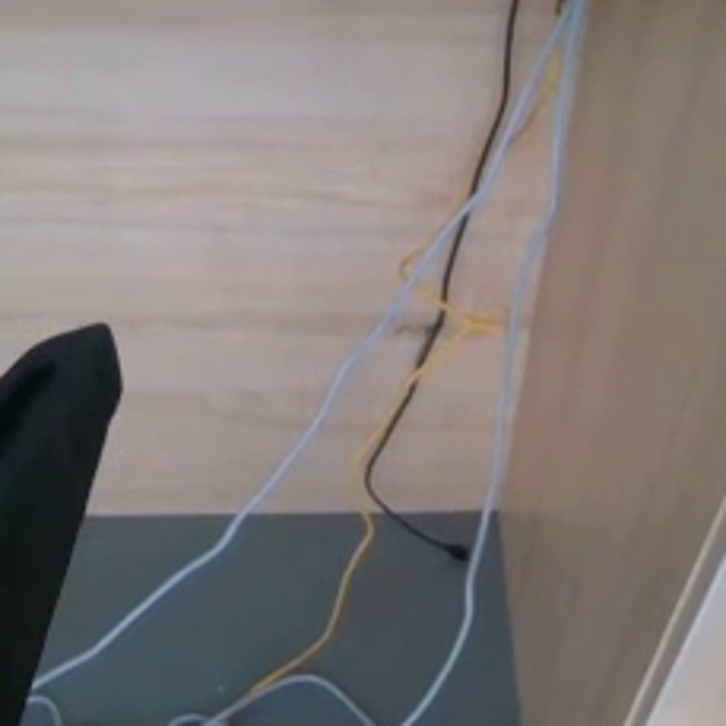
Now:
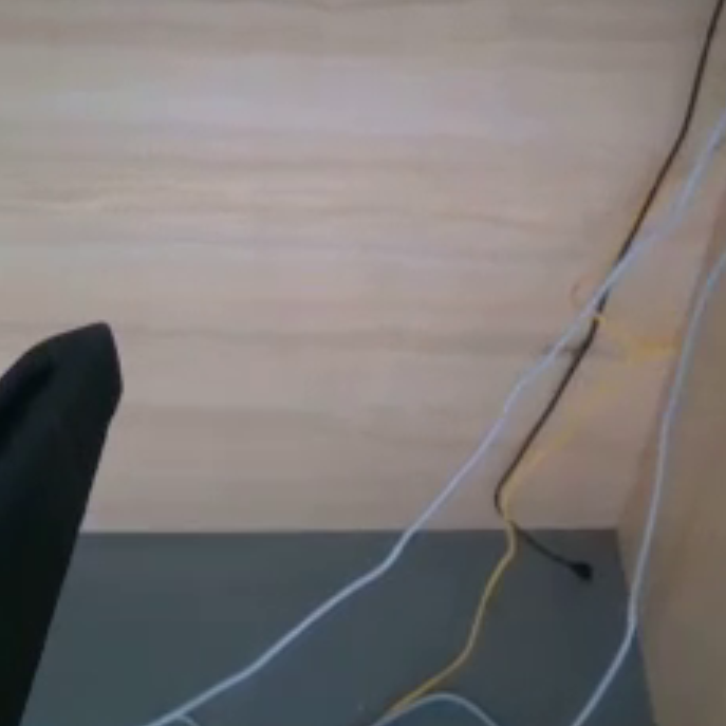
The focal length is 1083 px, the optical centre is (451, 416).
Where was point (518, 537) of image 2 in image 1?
[383, 519]
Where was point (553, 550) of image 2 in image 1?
[427, 532]
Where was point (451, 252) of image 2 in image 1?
[288, 230]
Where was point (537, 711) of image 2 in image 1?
[394, 692]
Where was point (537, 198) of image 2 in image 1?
[366, 175]
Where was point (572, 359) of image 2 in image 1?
[425, 339]
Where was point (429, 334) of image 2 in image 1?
[278, 314]
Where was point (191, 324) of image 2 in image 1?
[36, 305]
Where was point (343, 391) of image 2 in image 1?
[200, 372]
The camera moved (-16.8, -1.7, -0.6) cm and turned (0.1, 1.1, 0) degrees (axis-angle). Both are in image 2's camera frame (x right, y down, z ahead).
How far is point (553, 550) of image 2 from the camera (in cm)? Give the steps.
Same point in image 1: (427, 532)
Lens distortion: small
With the camera's turn undone = (427, 532) rotated by (-0.1, -1.1, 0) degrees = (406, 534)
Shift in x = 406 − 553 = -147 px
Pixels from centre = 406 − 451 = -45 px
Depth = (focal length × move right − pixels from centre × move ahead) / shift = (1083 × (-16.8) − (-45) × (-0.6)) / (-147) = (-18194.4 − 27) / (-147) = -18221.4 / (-147) = 124.0 cm
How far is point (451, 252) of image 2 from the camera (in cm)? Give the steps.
Same point in image 1: (288, 230)
Lens distortion: small
With the camera's turn undone = (288, 230) rotated by (-0.1, -1.1, 0) degrees = (267, 231)
Shift in x = 267 − 451 = -184 px
Pixels from centre = 267 − 451 = -184 px
Depth = (focal length × move right − pixels from centre × move ahead) / shift = (1083 × (-16.8) − (-184) × (-0.6)) / (-184) = (-18194.4 − 110.4) / (-184) = -18304.8 / (-184) = 99.5 cm
